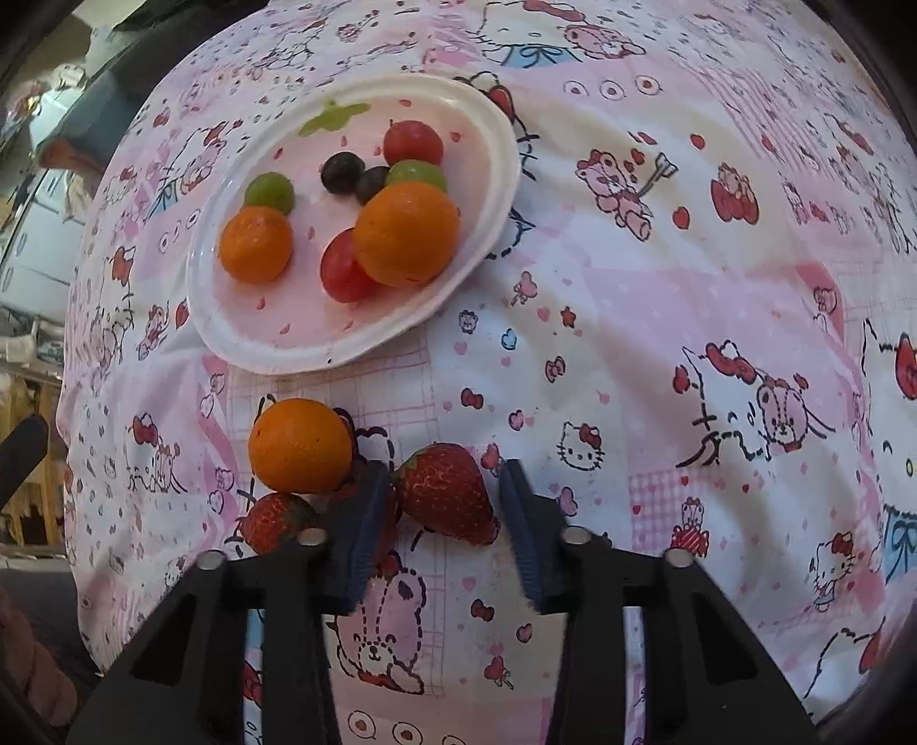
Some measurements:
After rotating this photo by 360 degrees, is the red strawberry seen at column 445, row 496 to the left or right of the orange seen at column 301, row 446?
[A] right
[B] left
[A] right
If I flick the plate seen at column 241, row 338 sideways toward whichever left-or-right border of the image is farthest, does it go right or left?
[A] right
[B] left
[A] right
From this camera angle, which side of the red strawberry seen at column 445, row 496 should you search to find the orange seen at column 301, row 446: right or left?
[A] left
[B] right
[A] left
